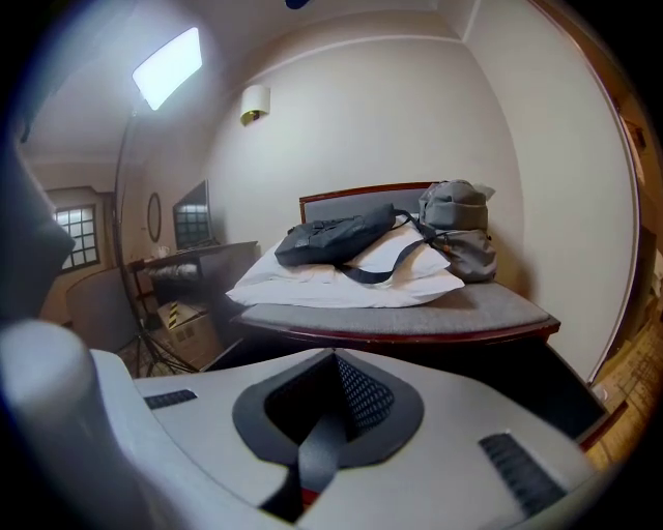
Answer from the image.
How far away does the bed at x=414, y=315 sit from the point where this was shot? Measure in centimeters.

33.4cm.

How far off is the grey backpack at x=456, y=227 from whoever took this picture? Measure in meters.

0.433m.

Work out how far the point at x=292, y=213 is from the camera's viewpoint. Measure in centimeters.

91.0cm.

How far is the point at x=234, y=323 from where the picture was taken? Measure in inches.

16.1in.

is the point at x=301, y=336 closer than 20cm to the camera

No.

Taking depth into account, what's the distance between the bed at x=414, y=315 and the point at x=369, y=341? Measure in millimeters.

131mm.

